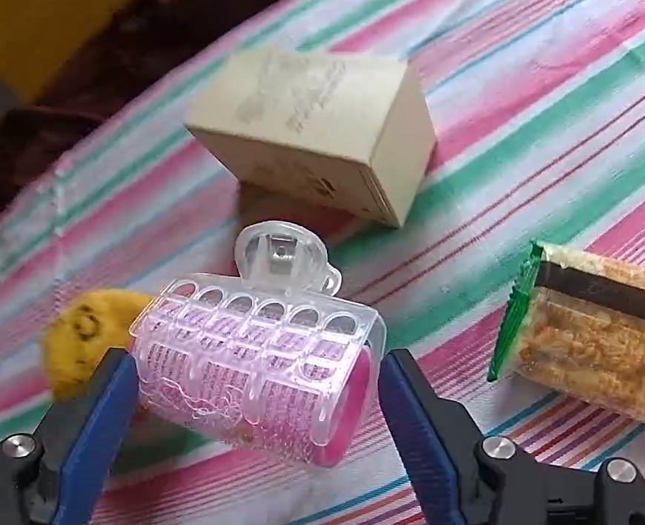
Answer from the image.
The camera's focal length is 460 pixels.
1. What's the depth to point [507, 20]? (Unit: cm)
22.0
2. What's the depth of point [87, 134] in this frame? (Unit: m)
0.509
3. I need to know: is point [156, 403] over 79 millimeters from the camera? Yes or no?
Yes.
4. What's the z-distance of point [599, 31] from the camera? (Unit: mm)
195
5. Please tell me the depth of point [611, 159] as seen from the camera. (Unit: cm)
17.2
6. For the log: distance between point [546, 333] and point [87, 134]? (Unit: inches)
22.0
